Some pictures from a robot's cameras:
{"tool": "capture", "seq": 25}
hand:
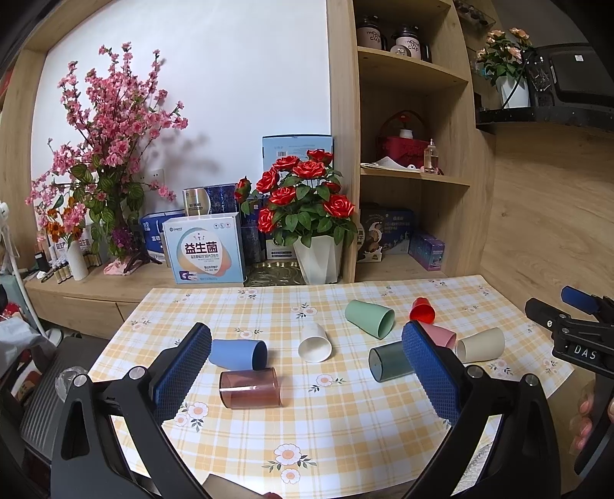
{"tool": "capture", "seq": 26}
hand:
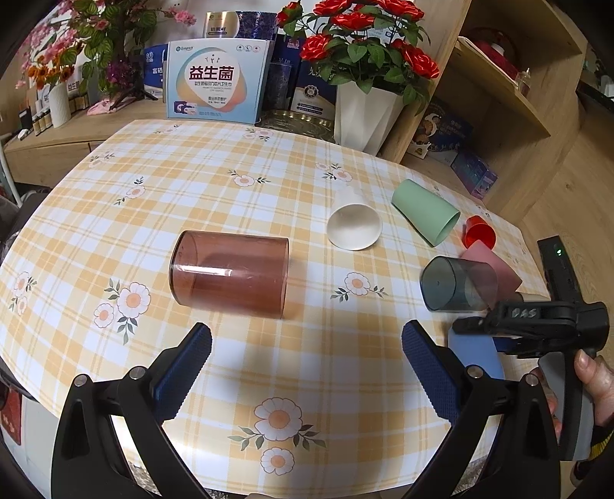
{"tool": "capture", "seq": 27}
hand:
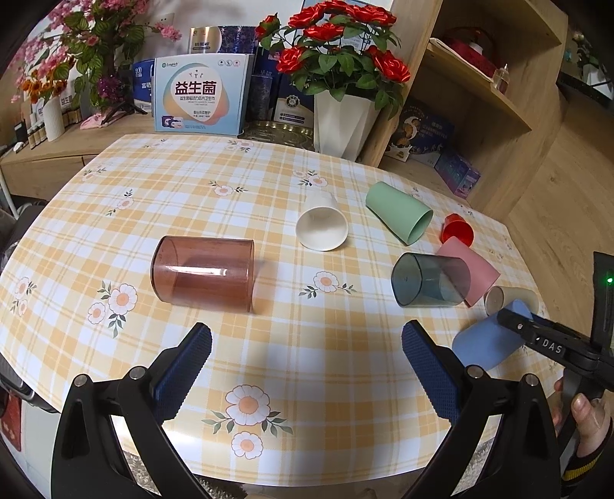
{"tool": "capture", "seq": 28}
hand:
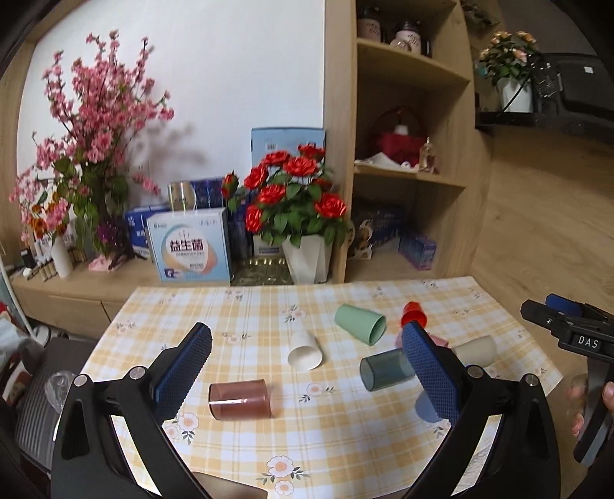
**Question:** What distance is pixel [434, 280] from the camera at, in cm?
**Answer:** roughly 74.8 cm

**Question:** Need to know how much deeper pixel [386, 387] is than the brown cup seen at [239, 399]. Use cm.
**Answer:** roughly 8.1 cm

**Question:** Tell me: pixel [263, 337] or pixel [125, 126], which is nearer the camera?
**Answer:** pixel [263, 337]

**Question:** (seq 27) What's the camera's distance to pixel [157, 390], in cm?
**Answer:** roughly 5.7 cm

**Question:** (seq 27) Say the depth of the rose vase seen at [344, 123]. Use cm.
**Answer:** roughly 47.1 cm

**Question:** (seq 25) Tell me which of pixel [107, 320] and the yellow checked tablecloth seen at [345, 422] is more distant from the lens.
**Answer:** pixel [107, 320]

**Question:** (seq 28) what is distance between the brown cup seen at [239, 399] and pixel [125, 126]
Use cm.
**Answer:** roughly 104.6 cm

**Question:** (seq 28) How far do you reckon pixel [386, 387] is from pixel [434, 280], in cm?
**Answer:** roughly 50.5 cm

